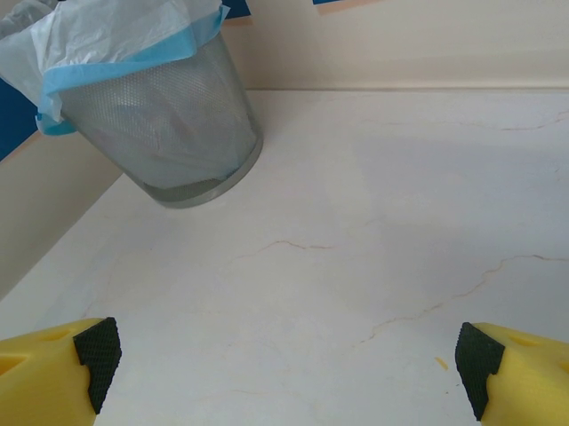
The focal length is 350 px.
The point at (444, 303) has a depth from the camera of 0.306 m.
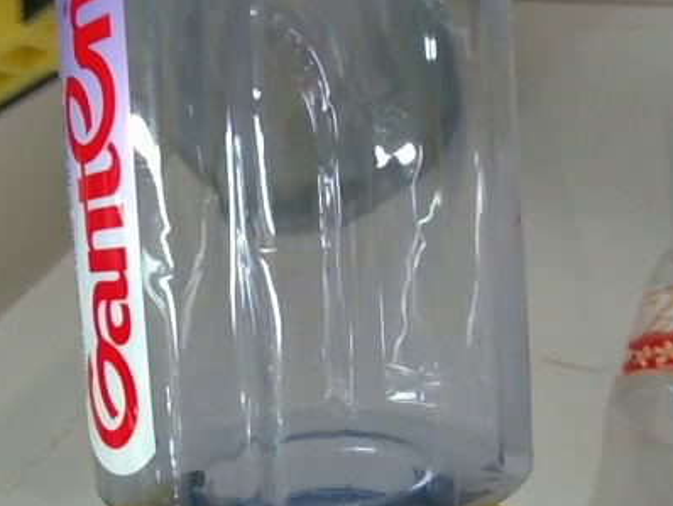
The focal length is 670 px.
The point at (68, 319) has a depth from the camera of 0.546 m.
